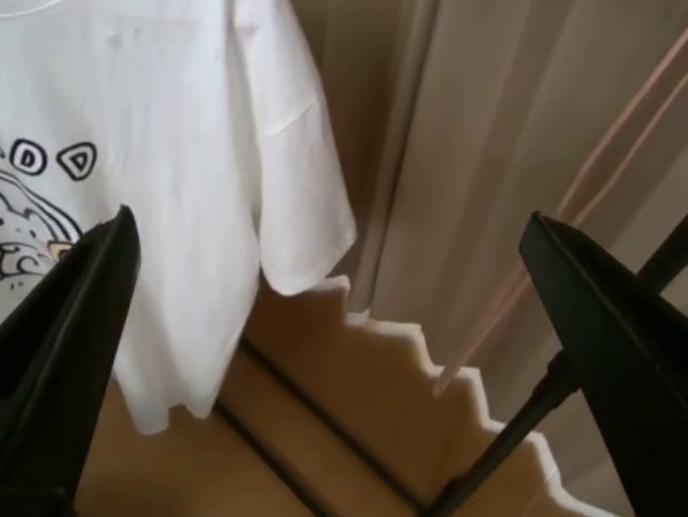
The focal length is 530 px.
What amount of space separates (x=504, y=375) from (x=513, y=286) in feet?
1.029

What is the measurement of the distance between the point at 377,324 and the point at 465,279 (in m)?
0.342

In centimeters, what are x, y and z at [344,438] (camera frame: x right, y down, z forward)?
(-0.1, 40.8, 118.6)

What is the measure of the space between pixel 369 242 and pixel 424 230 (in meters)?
0.170

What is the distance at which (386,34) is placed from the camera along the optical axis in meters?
0.823

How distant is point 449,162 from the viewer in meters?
0.922

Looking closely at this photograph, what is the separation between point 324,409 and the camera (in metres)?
1.221

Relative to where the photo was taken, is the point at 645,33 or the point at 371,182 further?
the point at 371,182

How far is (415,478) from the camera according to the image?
1.154 meters

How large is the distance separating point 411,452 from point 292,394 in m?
0.302

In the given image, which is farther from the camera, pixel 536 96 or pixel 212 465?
pixel 212 465

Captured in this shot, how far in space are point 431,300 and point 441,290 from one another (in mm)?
52

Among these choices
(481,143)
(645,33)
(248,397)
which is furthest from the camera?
(248,397)

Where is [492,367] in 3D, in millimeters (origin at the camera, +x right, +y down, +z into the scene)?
(343, 252, 1242)

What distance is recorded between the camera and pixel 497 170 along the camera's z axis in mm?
875

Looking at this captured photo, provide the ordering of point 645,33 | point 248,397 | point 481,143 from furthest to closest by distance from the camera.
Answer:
1. point 248,397
2. point 481,143
3. point 645,33

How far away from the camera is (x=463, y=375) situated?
131.9 centimetres

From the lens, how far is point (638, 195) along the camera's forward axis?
762mm

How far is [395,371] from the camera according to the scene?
130.4 centimetres

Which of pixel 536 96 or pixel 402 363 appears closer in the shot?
pixel 536 96

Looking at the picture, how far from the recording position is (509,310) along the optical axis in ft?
3.569

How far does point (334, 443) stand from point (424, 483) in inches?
8.35

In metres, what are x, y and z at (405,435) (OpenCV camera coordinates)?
(0.139, 0.405, 1.209)
